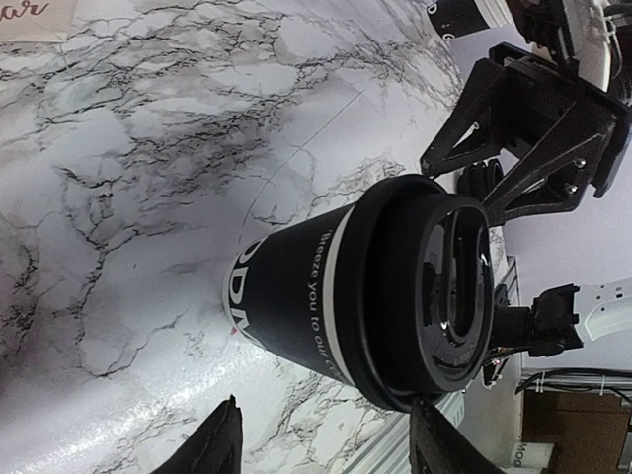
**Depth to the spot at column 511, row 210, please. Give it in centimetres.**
about 15.4 centimetres

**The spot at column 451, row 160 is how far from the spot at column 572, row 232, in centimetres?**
about 51.5 centimetres

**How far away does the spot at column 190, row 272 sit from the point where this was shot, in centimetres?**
about 16.5 centimetres

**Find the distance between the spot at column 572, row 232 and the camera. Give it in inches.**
about 20.0 inches

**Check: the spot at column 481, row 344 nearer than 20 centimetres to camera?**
yep

